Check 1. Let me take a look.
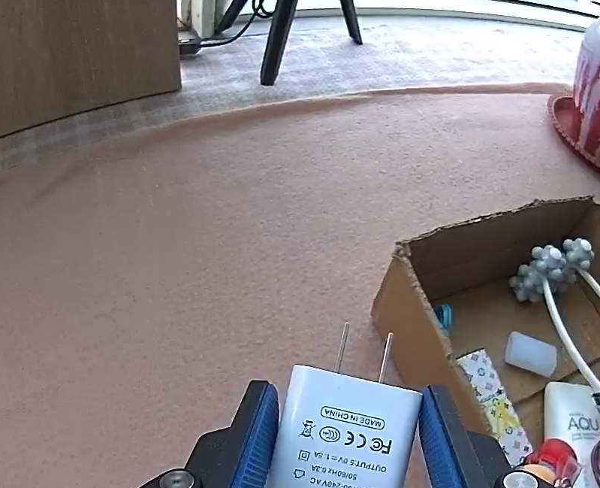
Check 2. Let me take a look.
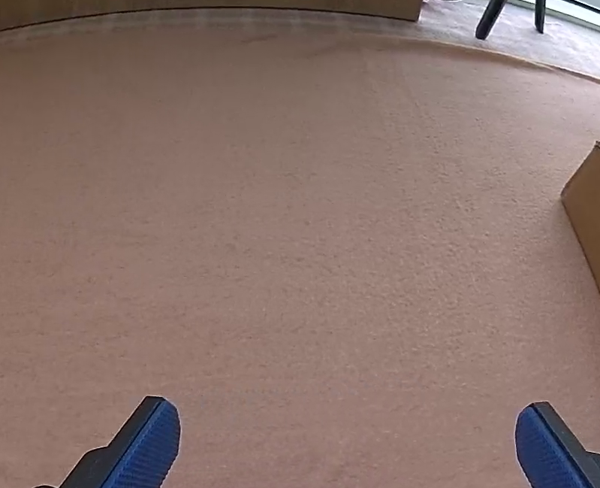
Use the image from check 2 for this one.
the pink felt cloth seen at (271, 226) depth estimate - 28.2 cm.
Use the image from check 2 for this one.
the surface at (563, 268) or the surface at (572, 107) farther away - The surface at (572, 107).
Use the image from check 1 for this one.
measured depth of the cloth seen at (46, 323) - 23.9 cm.
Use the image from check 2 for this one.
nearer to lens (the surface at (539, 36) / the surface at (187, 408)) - The surface at (187, 408).
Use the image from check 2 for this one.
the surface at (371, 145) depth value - 33.4 cm.
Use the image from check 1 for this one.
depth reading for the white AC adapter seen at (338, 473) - 10.0 cm.
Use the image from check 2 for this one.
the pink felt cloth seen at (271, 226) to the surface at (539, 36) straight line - 49.9 cm.
